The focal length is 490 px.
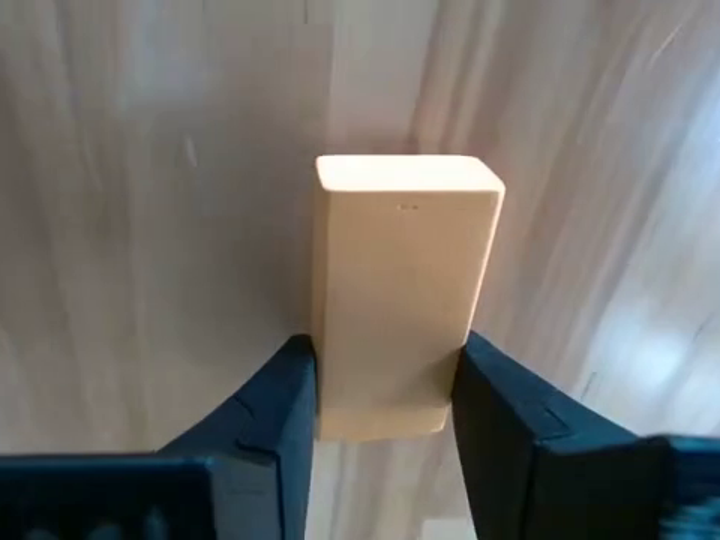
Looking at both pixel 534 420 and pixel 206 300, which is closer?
pixel 534 420

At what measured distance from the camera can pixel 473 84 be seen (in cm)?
9.3

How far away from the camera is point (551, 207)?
4.37 inches

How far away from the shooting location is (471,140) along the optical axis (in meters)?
0.099

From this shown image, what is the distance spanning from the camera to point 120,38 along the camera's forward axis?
0.255 ft

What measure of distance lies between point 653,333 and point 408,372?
82mm

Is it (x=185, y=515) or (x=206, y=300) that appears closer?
(x=185, y=515)

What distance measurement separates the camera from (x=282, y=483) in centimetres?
7.3

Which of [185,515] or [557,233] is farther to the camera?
[557,233]

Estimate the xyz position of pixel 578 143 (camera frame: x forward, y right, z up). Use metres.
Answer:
(0.104, 0.045, 0.027)

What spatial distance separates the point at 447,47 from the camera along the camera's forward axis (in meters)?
0.089

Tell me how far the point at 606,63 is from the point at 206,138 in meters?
0.078

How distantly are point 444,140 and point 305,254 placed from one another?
0.037 meters

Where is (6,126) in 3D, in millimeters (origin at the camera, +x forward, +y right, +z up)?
(81, -62, 25)

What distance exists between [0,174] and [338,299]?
0.066 m

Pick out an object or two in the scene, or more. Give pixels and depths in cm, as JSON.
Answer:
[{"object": "plain plank", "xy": [405, 285], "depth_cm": 8.7}]

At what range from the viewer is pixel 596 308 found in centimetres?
12.9

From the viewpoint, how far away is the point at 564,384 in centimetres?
14.2
